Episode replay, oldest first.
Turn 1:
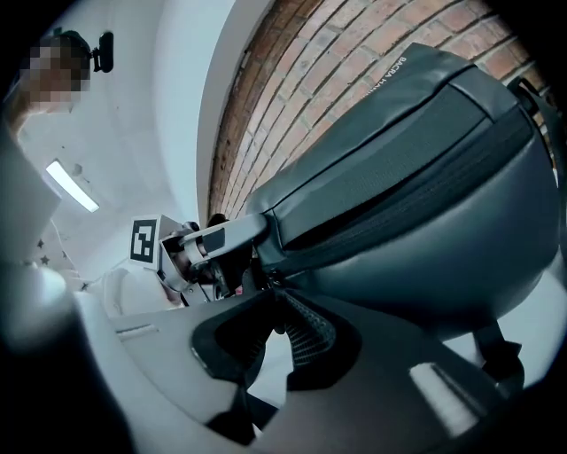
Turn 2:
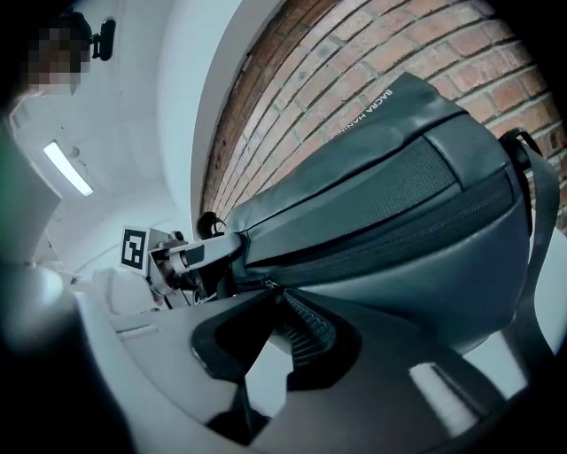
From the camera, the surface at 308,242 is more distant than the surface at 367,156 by four centimetres.
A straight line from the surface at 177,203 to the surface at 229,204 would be one hundred eighty-six centimetres long.
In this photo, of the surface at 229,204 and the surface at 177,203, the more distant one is the surface at 177,203.
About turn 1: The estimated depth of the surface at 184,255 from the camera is fourteen centimetres.
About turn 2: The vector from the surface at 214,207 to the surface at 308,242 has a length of one hundred thirteen centimetres.
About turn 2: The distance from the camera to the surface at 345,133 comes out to ten centimetres.
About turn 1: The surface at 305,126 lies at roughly thirty-two centimetres from the camera.
